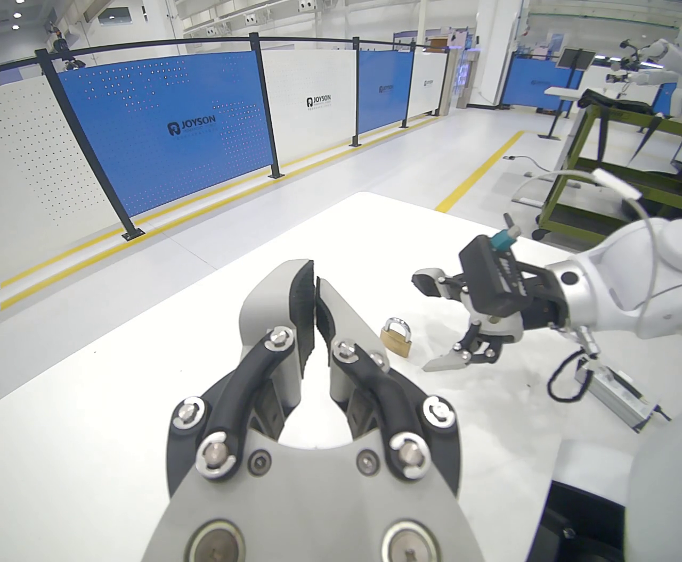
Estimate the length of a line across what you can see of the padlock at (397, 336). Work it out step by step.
Physical size ≈ 4.4 cm
Edges: (381, 328), (411, 343)
Apparent size = √((411 − 381)² + (343 − 328)²) = 34 px
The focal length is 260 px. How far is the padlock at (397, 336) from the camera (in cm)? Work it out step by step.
Depth = focal length × physical size ÷ apparent size = 260 × 4.4 ÷ 34 = 33.6 cm
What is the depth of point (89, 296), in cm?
137.2
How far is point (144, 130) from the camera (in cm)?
164.0
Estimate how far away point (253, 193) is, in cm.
225.1
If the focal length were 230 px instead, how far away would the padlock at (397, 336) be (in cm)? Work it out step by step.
Depth = focal length × physical size ÷ apparent size = 230 × 4.4 ÷ 34 = 29.8 cm
